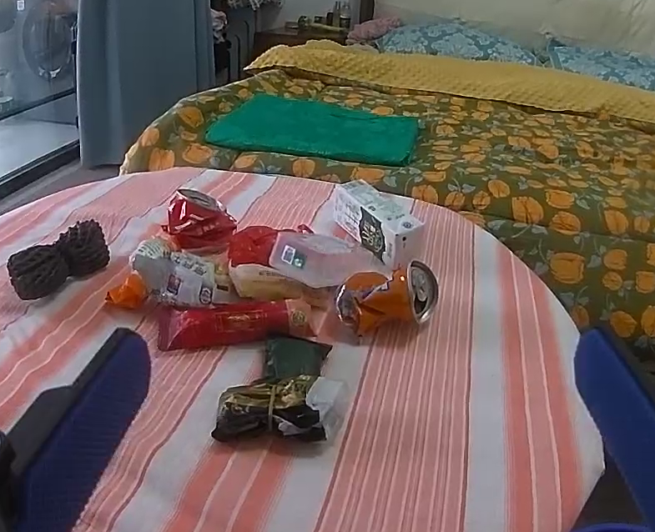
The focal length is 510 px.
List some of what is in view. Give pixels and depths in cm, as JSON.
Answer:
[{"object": "orange-striped cloth", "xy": [327, 510], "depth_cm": 28.5}, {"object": "red wrapper", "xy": [231, 323], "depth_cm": 40.2}, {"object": "crushed orange can", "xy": [385, 297], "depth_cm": 41.7}, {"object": "white carton", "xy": [376, 218], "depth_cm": 53.1}, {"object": "dark green packet", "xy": [296, 358], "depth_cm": 38.2}, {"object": "yellow-orange quilt", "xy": [609, 178], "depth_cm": 79.4}]

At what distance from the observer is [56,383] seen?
0.35 m

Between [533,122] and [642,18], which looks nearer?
[533,122]

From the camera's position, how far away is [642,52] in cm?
197.9

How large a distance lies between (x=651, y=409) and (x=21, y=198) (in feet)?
6.64

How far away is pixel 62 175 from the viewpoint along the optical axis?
186.0cm

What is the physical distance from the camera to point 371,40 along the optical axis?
220.8cm

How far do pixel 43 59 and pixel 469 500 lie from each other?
280.5 cm

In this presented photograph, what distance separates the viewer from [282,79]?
3.898ft

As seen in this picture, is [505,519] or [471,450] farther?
[471,450]

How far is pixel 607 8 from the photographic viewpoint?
1941mm

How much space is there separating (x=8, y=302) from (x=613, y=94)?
1470 millimetres

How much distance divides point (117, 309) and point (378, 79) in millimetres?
1060

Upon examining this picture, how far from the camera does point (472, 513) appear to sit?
0.28m

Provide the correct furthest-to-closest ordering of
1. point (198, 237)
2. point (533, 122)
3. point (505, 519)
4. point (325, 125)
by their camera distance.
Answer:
point (533, 122)
point (325, 125)
point (198, 237)
point (505, 519)

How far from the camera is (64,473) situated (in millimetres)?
78

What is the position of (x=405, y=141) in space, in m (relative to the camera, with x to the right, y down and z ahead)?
(0.133, -0.212, 0.853)

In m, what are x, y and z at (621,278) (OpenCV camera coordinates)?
(0.404, 0.029, 0.629)
